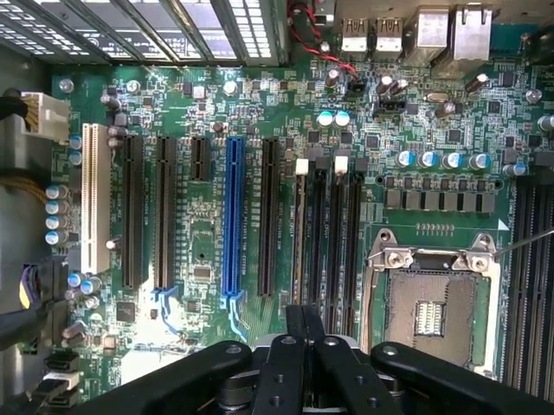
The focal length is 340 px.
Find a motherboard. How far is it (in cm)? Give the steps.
Pixel: (241, 194)
Edge pixels: (48, 234), (512, 221)
Size in pixels = √((512 - 48)² + (234 - 221)²) = 464 px
True size ≈ 27.0 cm
Distance from the camera = focal length × true size / size in pixels = 340 × 27.0 / 464 = 19.8 cm
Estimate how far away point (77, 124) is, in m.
0.205
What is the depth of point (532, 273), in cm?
19.2
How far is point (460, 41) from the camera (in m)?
0.161
